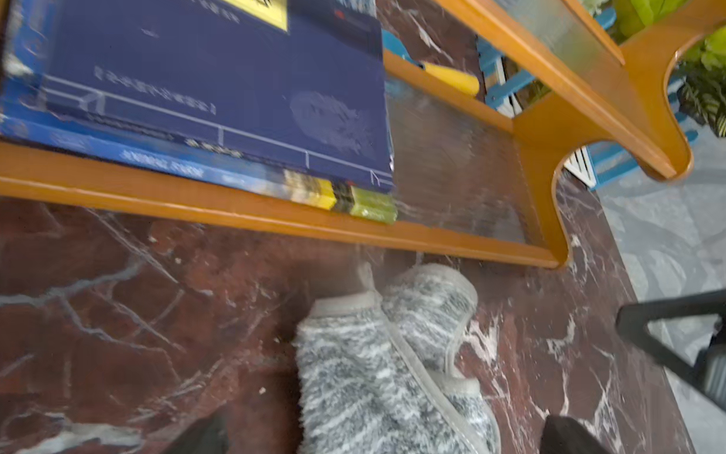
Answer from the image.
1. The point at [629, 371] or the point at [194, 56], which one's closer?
the point at [194, 56]
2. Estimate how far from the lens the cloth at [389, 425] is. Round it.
0.21 m
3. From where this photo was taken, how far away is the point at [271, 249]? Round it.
0.25 m
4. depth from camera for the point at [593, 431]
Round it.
0.40 m
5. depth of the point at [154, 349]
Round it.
0.19 m
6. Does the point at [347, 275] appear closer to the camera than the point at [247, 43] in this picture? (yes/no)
no
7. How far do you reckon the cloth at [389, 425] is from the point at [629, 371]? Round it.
0.46 m
